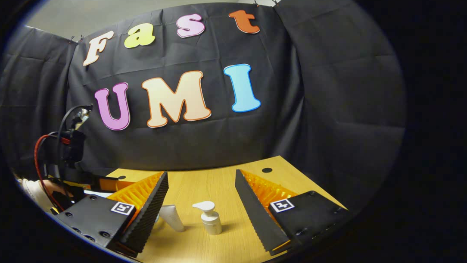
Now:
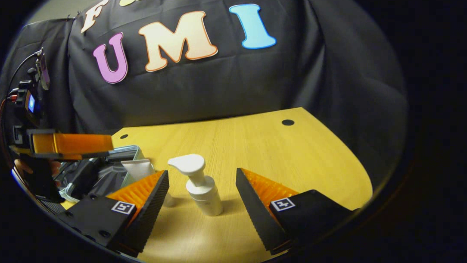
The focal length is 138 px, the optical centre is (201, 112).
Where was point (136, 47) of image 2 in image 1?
[139, 100]
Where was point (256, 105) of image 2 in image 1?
[241, 157]
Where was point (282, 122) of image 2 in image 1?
[262, 170]
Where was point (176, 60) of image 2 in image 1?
[175, 120]
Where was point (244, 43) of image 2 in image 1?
[233, 107]
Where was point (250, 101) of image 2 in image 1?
[236, 154]
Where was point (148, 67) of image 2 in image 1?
[149, 123]
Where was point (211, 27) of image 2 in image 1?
[207, 89]
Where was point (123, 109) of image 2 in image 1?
[120, 153]
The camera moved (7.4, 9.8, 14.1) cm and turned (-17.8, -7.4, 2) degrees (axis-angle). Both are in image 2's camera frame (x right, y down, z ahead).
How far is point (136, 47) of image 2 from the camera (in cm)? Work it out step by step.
Same point in image 1: (139, 100)
Lens distortion: too large to triangulate
Estimated depth ≈ 64.3 cm
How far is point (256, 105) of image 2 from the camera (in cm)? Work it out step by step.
Same point in image 1: (241, 157)
Lens distortion: too large to triangulate
Estimated depth ≈ 67.7 cm
